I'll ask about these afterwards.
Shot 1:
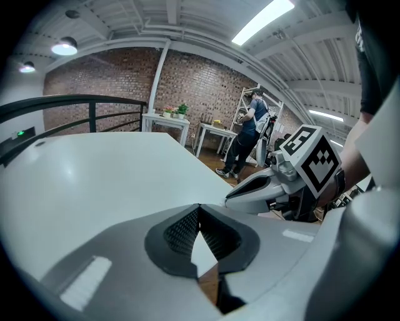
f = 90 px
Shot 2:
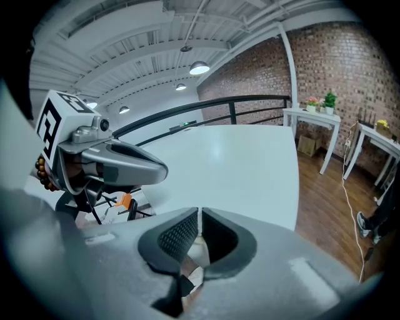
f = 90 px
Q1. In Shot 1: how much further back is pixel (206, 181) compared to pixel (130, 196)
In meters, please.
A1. 0.10 m.

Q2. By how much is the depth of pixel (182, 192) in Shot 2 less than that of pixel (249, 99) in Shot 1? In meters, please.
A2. 2.04 m.

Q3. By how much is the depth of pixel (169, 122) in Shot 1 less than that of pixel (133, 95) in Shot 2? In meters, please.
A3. 2.18 m.

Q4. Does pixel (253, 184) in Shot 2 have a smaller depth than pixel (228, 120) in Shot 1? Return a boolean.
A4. True

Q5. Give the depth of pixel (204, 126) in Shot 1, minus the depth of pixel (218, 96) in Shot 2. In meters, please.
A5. -1.43 m.

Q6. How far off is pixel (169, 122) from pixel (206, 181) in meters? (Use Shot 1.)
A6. 1.49 m.

